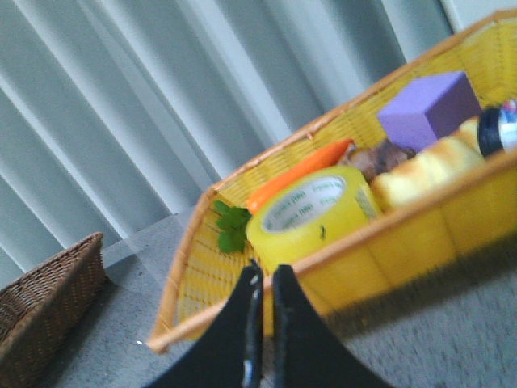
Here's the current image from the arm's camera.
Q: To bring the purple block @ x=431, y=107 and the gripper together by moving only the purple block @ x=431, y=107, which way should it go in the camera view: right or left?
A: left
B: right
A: A
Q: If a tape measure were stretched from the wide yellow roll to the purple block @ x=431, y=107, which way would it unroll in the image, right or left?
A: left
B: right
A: B
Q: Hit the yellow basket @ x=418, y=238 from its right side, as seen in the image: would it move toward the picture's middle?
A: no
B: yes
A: B
